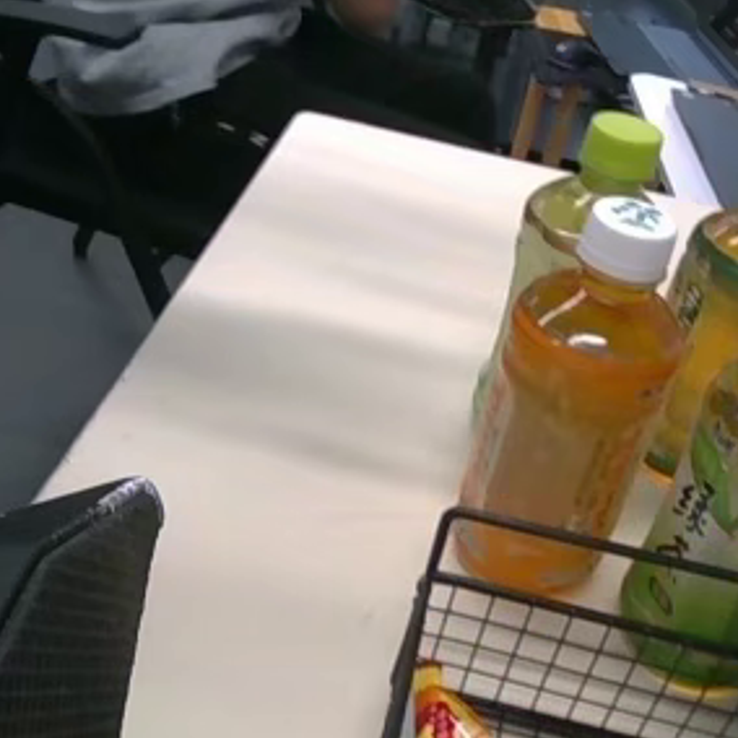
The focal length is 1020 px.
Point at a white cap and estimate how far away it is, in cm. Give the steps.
Position in the image: (624, 242)
Edges: (586, 226), (671, 251)
Size in pixels = sqrt((671 - 586)^2 + (251 - 226)^2) = 89 px
Actual size ≈ 2.8 cm
Distance from the camera = focal length * actual size / size in pixels = 1020 * 2.8 / 89 = 32.1 cm
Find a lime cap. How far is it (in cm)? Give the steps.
Position in the image: (619, 144)
Edges: (585, 134), (659, 159)
Size in pixels = sqrt((659 - 585)^2 + (159 - 134)^2) = 78 px
Actual size ≈ 2.9 cm
Distance from the camera = focal length * actual size / size in pixels = 1020 * 2.9 / 78 = 37.9 cm
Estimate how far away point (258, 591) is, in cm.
37.6
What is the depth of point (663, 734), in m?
0.353
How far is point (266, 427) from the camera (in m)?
0.450
